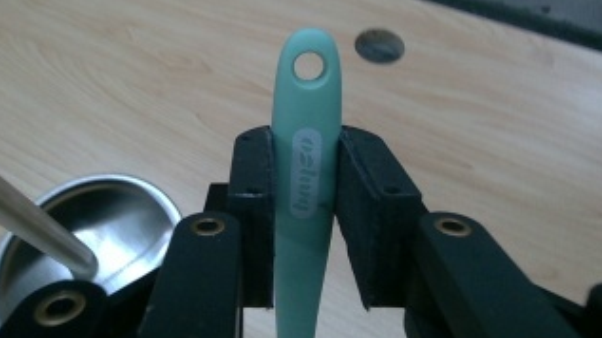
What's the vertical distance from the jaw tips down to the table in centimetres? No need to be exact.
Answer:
21 cm
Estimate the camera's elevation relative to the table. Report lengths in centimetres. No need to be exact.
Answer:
30 cm
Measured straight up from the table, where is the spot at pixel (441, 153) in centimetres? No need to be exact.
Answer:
0 cm
